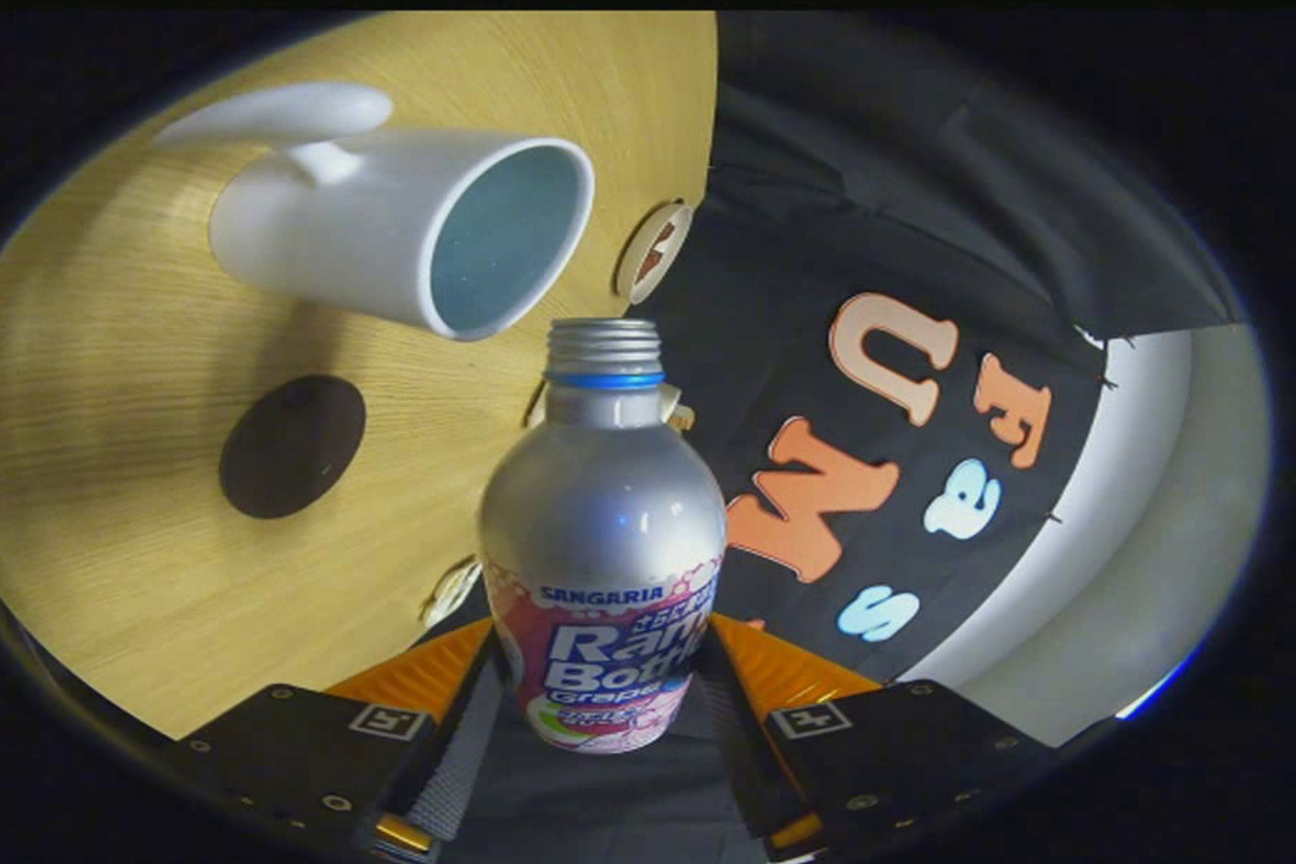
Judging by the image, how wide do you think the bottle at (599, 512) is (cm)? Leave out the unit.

6.1

